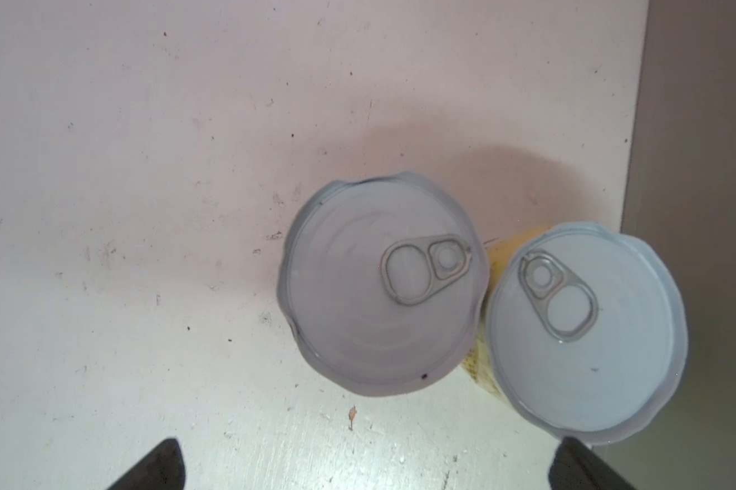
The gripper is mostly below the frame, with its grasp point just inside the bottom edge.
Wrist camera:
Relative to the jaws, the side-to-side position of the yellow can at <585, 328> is 81 mm right.
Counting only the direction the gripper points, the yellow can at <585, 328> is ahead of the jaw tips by 47 mm.
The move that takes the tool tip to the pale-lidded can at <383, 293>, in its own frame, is 8 mm right, 16 mm up and 50 mm forward.
